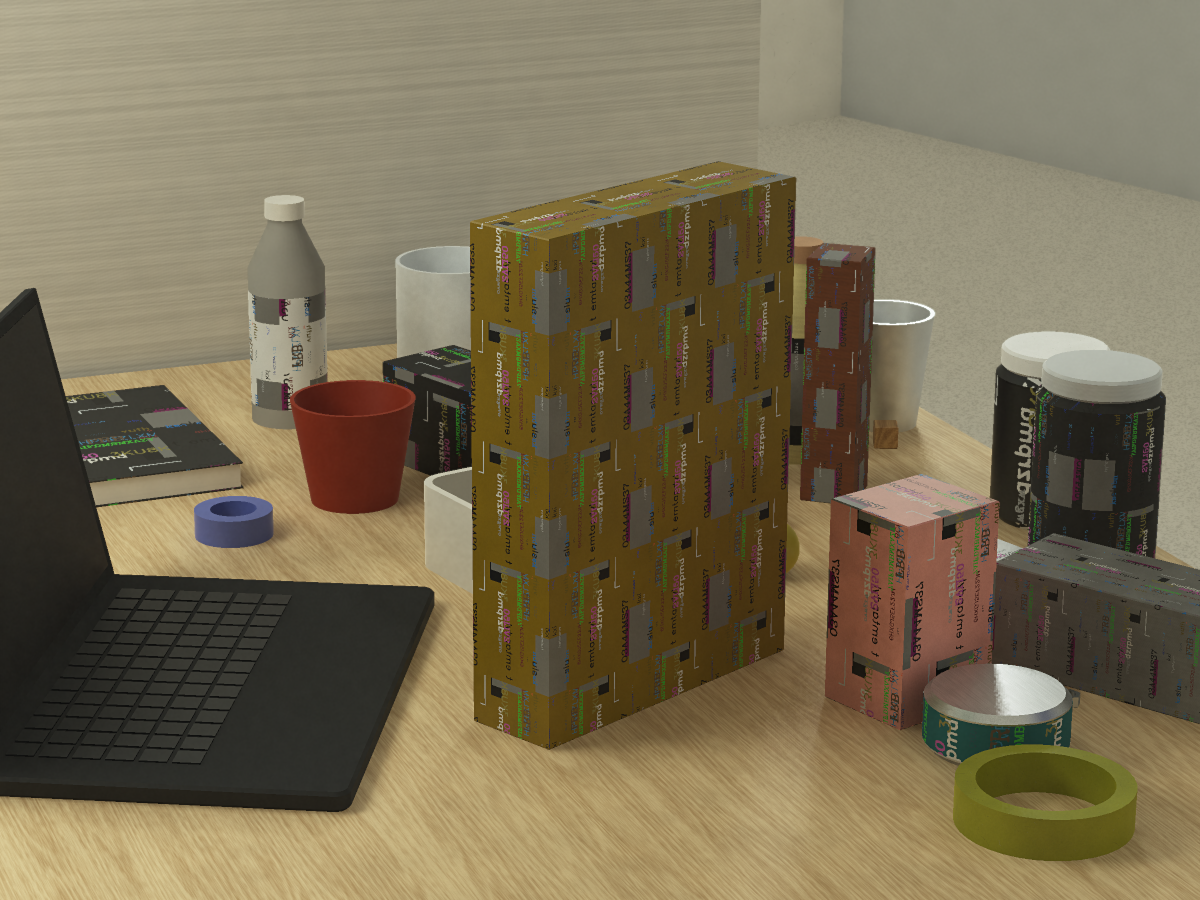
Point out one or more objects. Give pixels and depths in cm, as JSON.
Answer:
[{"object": "jar", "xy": [1098, 450], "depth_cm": 193.4}]

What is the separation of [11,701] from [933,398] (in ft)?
9.93

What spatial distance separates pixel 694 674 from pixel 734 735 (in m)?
0.07

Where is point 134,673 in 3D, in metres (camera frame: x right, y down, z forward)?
(-0.278, 0.134, 1.798)

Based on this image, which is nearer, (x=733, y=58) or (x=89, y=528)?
(x=89, y=528)

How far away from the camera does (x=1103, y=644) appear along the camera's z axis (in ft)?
5.89

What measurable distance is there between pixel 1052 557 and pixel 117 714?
0.57 m

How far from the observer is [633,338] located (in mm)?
1701

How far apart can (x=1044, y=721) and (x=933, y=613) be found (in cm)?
9.8

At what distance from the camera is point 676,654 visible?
5.883 feet

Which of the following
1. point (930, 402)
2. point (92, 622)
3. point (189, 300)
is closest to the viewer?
point (92, 622)

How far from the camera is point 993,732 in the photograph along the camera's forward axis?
1.69 meters

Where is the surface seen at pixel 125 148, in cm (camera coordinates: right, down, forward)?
(-37.8, -24.0, 239.2)

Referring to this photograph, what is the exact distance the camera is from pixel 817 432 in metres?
2.12

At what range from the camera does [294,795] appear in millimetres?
1642

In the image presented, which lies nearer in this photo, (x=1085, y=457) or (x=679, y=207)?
(x=679, y=207)

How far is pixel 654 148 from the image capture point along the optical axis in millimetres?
2571

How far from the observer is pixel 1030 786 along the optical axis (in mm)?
1674
